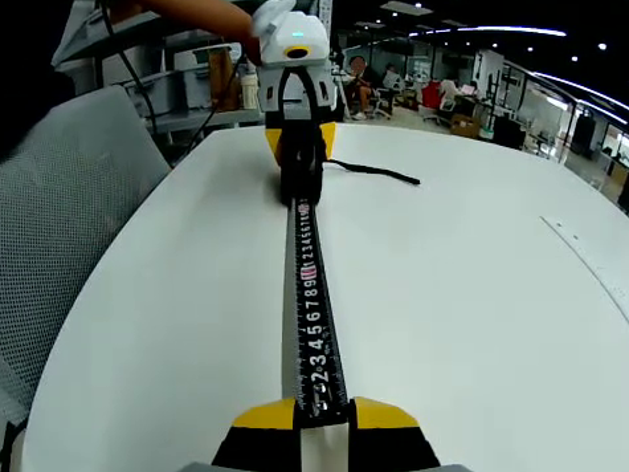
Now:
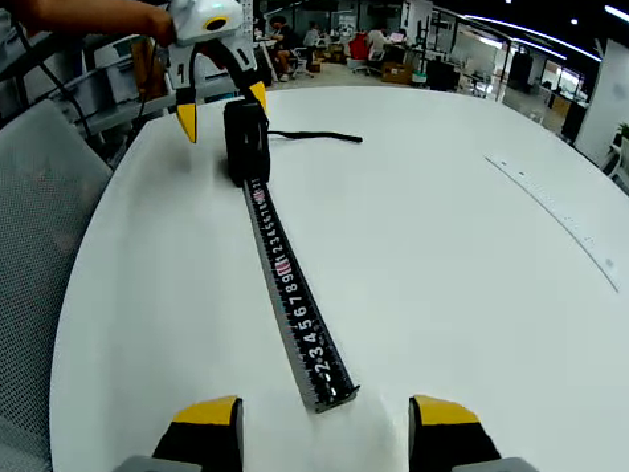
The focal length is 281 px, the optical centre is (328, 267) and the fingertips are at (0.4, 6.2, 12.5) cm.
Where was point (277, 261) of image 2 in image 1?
[304, 266]
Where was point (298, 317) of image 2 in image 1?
[309, 321]
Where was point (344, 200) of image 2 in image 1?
[390, 239]
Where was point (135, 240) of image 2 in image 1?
[176, 239]
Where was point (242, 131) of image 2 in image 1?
[297, 148]
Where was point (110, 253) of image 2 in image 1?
[148, 245]
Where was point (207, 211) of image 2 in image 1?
[250, 224]
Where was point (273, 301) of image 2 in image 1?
[286, 303]
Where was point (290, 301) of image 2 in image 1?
[306, 305]
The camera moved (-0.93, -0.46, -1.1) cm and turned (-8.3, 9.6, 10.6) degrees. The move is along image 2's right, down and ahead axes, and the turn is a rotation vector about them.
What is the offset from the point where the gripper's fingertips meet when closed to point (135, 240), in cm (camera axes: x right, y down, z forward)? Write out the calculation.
Same point in image 1: (176, 239)
Lens distortion: too large to triangulate
Estimated depth ≈ 22.9 cm
Right of the camera ≈ -19.0 cm
Down from the camera ≈ -2.7 cm
From the fingertips = (right, down, depth) − fingertips = (-19.0, -2.7, 22.9) − (0.4, 6.2, 12.5) = (-19.4, -8.9, 10.4) cm
Is that point where the fingertips would close? no
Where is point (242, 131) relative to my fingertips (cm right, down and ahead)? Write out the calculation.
Same point in image 1: (297, 148)
Lens distortion: too large to triangulate
Estimated depth ≈ 25.1 cm
Right of the camera ≈ -8.6 cm
Down from the camera ≈ -13.7 cm
From the fingertips = (right, down, depth) − fingertips = (-8.6, -13.7, 25.1) − (0.4, 6.2, 12.5) = (-9.0, -19.9, 12.6) cm
Is that point where the fingertips would close? no
